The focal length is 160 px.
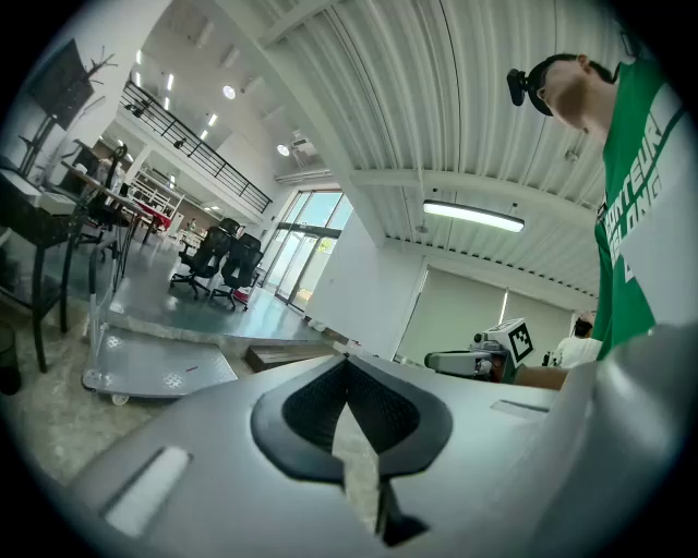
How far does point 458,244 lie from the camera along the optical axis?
274.0 cm

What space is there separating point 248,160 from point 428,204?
7351 millimetres

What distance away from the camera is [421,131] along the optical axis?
1.259m

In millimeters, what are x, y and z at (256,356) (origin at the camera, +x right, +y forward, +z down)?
(-1013, 1568, 937)

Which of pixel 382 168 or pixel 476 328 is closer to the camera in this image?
pixel 382 168

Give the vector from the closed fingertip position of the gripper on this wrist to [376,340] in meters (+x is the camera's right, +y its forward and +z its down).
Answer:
(0.570, 3.109, 1.353)

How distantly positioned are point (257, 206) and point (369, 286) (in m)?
6.293

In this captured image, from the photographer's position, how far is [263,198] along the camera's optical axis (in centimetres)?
667.3

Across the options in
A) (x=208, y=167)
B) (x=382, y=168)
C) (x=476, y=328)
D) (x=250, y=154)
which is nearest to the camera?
(x=382, y=168)

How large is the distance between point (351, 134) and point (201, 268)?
2.536 metres

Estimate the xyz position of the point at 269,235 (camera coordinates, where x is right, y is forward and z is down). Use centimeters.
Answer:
(-319.4, 625.0, -148.1)

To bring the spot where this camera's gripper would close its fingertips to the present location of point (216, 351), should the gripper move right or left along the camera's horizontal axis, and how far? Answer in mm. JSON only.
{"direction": "left", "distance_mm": 1257}

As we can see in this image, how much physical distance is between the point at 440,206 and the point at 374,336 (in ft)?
8.754

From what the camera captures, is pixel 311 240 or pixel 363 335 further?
pixel 311 240

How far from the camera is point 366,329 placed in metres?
3.378

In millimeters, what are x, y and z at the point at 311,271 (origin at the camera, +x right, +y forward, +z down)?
(-1136, 4947, -14)

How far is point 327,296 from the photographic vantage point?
159.01 inches

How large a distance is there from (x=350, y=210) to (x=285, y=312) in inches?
140.92

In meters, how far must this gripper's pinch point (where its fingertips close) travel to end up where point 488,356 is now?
0.241

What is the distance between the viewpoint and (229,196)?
531.7cm

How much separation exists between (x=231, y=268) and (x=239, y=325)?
0.865 metres

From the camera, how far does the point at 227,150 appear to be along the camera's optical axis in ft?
15.142

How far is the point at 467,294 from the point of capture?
2889 mm

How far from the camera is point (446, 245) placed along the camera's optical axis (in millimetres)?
2982

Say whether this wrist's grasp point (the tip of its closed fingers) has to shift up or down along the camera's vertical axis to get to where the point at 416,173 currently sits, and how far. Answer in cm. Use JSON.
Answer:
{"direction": "up", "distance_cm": 122.9}

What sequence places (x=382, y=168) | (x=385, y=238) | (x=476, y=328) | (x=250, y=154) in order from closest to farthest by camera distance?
(x=382, y=168)
(x=476, y=328)
(x=385, y=238)
(x=250, y=154)

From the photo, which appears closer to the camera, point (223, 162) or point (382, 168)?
point (382, 168)
